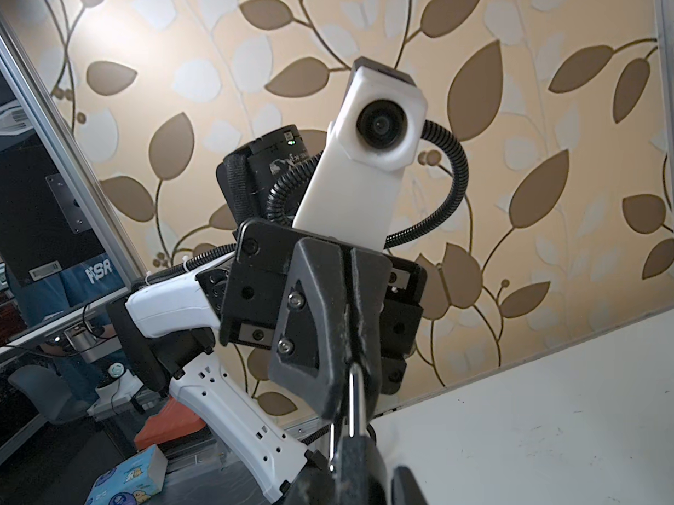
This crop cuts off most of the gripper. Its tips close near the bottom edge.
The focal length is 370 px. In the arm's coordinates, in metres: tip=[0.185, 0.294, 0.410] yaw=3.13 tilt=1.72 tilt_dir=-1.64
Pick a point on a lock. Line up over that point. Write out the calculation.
Lock: pixel (353, 396)
Spot straight below the gripper: (351, 487)
Gap right in the image ≈ 0.005 m
Gap up in the image ≈ 0.020 m
Image right, in the arm's axes = (cos(yaw), sin(yaw)) = (cos(3.13), sin(3.13)) = (-1.000, 0.012)
Image up, in the arm's axes = (-sin(yaw), cos(yaw)) = (-0.012, -1.000)
Move = gap right × image right + gap up × image up = 0.005 × (-1.000, 0.012) + 0.020 × (-0.012, -1.000) = (-0.005, -0.020) m
Target = tip + move = (0.185, 0.294) + (-0.005, -0.020) = (0.180, 0.274) m
Distance to move = √((-0.005)² + (-0.020)²) = 0.021 m
Already lined up (within 0.02 m)? 0.021 ≥ 0.02, so no
